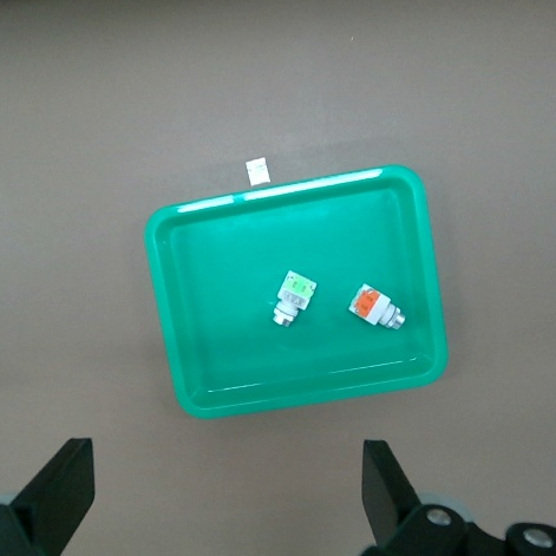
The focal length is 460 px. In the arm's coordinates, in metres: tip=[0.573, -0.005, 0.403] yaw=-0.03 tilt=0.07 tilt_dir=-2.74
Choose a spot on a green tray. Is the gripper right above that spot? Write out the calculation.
Green tray: pixel (347, 230)
Where the gripper would land: (272, 288)
Gap right in the image ≈ 0.093 m
Gap up in the image ≈ 0.070 m
Image right, in the arm's axes = (cos(yaw), sin(yaw)) = (cos(-0.03), sin(-0.03)) = (1.000, -0.030)
Image up, in the arm's axes = (-sin(yaw), cos(yaw)) = (0.030, 1.000)
Move = gap right × image right + gap up × image up = 0.093 × (1.000, -0.030) + 0.070 × (0.030, 1.000) = (0.095, 0.067) m
New position = tip + move = (0.573, -0.005) + (0.095, 0.067) = (0.668, 0.062) m
Length of the move = √(0.095² + 0.067²) = 0.116 m
Lined up (within 0.02 m)? 0.116 ≥ 0.02, so no
